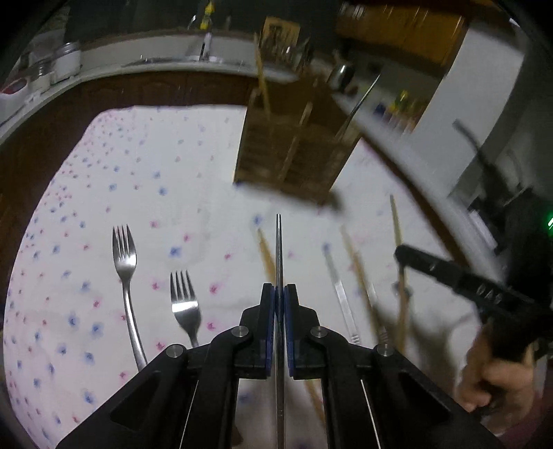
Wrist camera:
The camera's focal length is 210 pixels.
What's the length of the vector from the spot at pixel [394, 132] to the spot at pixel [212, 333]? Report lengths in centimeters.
Approximately 108.2 cm.
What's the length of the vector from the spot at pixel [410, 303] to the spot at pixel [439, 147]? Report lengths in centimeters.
Approximately 80.8 cm.
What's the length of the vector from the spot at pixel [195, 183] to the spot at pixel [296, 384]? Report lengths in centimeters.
Approximately 32.0 cm.
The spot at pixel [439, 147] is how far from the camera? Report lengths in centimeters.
Approximately 67.4 cm.
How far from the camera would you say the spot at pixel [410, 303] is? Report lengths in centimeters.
Approximately 26.2 cm.
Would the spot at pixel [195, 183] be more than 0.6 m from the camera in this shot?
No.
